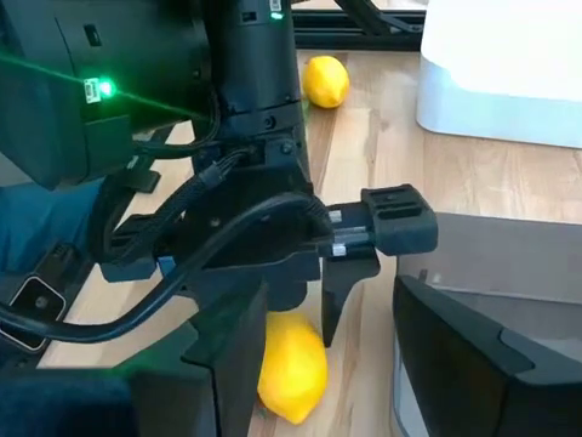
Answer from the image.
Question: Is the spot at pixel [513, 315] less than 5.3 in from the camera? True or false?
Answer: False

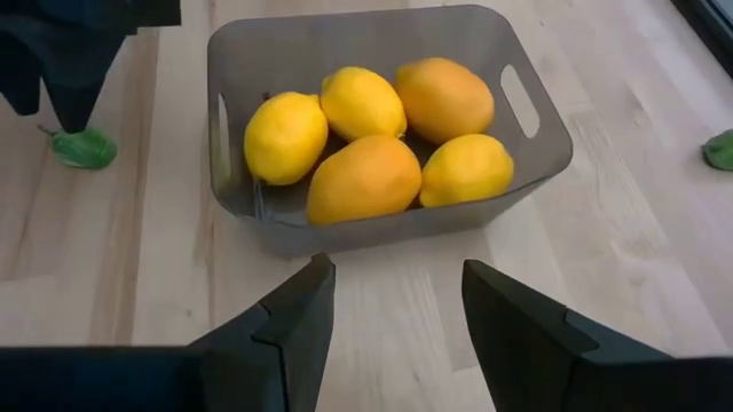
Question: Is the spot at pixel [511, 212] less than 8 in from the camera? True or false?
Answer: False

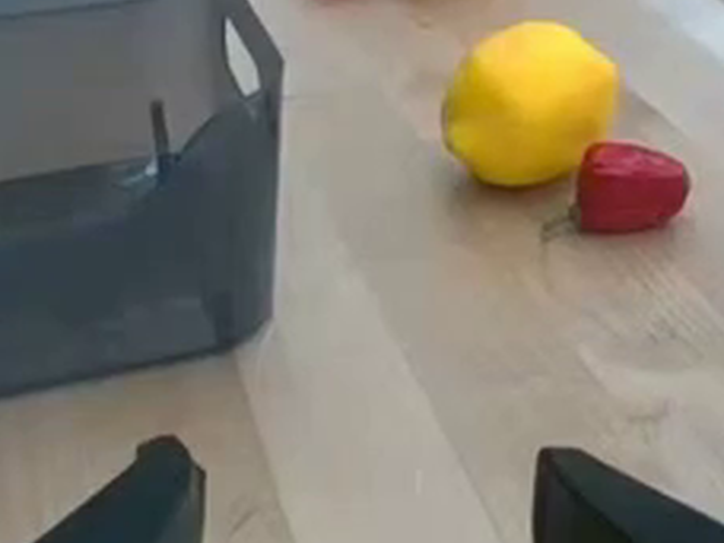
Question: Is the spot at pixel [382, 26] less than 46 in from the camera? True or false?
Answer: True

